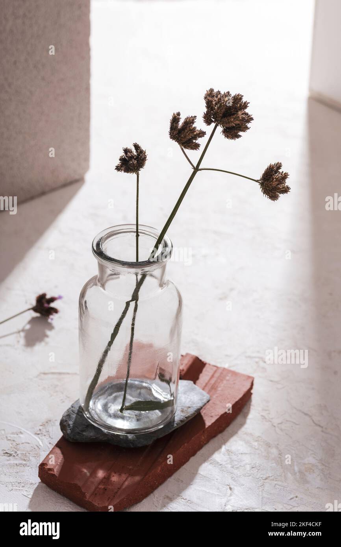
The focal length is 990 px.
**width check, the clear glass jar vs 100 millimeters: is it wider
A: No B: Yes**
A

**The glass jar rim — depth?
A: 665 millimeters B: 1508 millimeters C: 2270 millimeters D: 1001 millimeters**
A

**Measure the straight-line distance from the clear glass jar at pixel x=130, y=334 to the gray stone slab at pixel x=96, y=434.
A: 170 millimeters B: 89 millimeters**
B

**Check the length of the clear glass jar.
A: 291 millimeters B: 77 millimeters C: 150 millimeters**
C

**Bigger object, the gray stone slab or the glass jar rim? answer pls
A: the glass jar rim B: the gray stone slab**
B

**Where along the depth axis is the gray stone slab, counting from the camera?
A: 741 millimeters B: 1460 millimeters**
A

